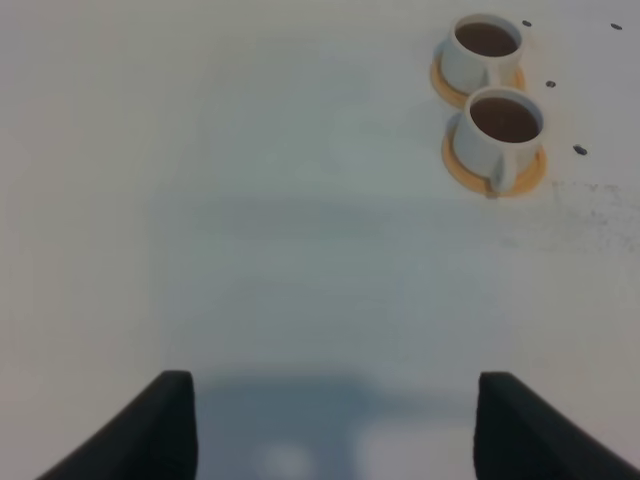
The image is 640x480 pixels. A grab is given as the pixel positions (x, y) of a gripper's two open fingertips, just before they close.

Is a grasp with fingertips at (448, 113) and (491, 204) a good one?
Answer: Yes

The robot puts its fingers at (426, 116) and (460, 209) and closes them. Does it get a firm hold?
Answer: No

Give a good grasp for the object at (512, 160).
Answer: [[440, 125], [549, 165]]

